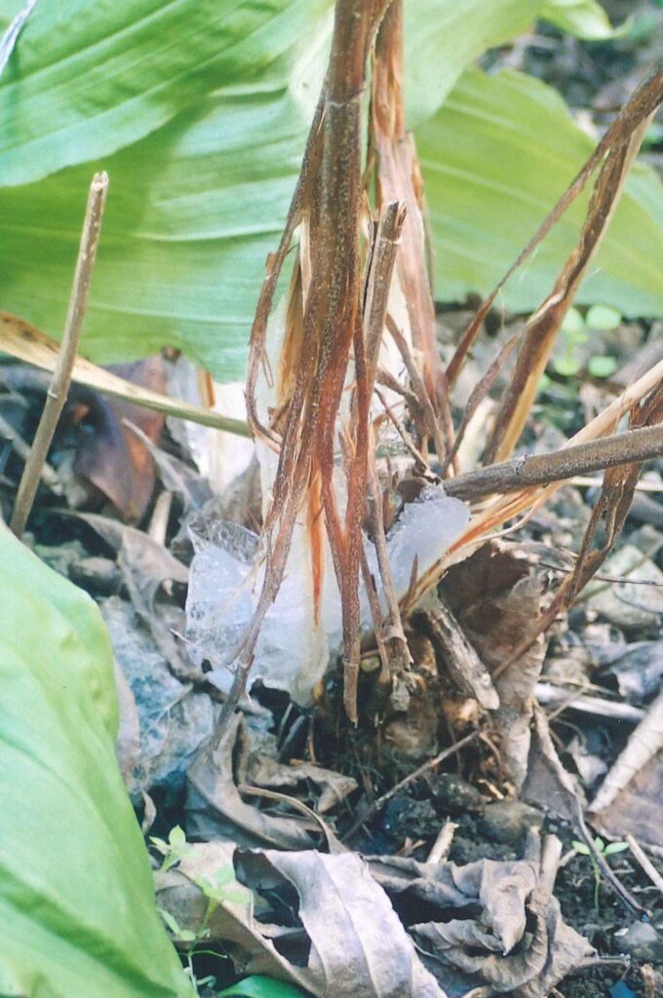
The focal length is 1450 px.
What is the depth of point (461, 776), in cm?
45.7
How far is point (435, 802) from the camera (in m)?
0.449
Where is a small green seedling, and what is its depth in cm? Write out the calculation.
Location: (603, 853)
Opposite edges: (596, 910), (602, 838)
Span in the image = √((602 - 596)² + (910 - 838)²) = 72 px
Physical span ≈ 2.2 cm
Depth = focal length · physical span / span in the image = 1450 · 2.2 / 72 = 44.3 cm
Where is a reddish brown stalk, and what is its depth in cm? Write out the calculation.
Location: (563, 297)
Opposite edges: (487, 462), (652, 112)
Span in the image = √((652 - 487)² + (462 - 112)²) = 387 px
Physical span ≈ 11.6 cm
Depth = focal length · physical span / span in the image = 1450 · 11.6 / 387 = 43.5 cm
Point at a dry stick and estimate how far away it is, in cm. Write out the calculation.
Location: (63, 356)
Opposite edges: (18, 535), (105, 175)
Span in the image = √((105 - 18)² + (535 - 175)²) = 370 px
Physical span ≈ 11.2 cm
Depth = focal length · physical span / span in the image = 1450 · 11.2 / 370 = 43.9 cm
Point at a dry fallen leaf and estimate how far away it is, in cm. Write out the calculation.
Location: (498, 632)
Opposite edges: (490, 542), (521, 786)
Span in the image = √((521 - 490)² + (786 - 542)²) = 246 px
Physical span ≈ 7.6 cm
Depth = focal length · physical span / span in the image = 1450 · 7.6 / 246 = 44.8 cm
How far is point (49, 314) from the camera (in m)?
0.544
